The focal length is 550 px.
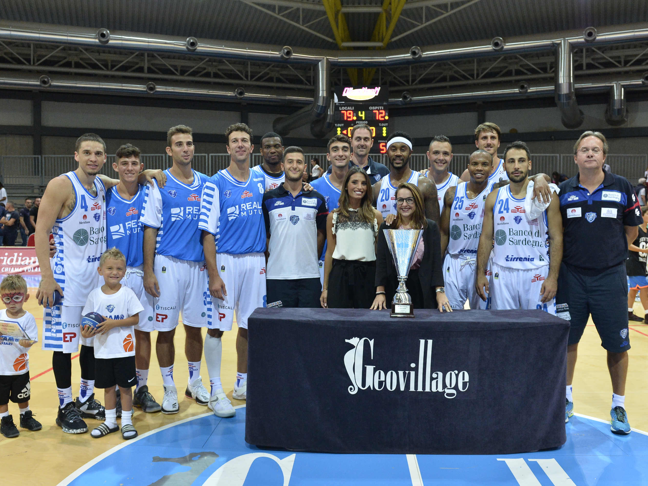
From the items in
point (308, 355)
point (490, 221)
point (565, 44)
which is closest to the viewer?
point (308, 355)

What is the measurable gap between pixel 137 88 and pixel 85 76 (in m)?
2.43

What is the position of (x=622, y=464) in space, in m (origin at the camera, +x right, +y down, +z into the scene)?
(2.00, 1.49, 3.70)

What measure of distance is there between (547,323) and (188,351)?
3.02m

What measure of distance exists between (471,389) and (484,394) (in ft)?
0.32

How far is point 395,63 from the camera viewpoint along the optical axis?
56.7ft

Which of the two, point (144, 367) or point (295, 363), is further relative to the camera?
point (144, 367)

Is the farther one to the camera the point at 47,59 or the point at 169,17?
the point at 47,59

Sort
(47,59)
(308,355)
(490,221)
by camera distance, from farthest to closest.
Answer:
(47,59) > (490,221) > (308,355)

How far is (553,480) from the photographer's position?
11.2ft

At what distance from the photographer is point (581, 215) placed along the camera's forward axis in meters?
4.32

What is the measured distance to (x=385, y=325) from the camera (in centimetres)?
364

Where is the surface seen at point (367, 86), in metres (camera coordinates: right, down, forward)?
(1.23, -4.48, 15.68)

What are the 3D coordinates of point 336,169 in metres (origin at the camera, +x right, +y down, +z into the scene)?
(0.11, -0.68, 5.10)

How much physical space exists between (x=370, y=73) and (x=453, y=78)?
4.36m

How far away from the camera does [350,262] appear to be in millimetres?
4472

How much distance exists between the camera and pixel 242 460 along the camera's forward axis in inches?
145

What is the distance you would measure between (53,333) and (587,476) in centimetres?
397

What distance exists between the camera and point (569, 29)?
1659 cm

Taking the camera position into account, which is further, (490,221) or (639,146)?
(639,146)

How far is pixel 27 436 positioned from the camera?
4.17m

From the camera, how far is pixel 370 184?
4494 millimetres

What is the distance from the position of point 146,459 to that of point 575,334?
132 inches
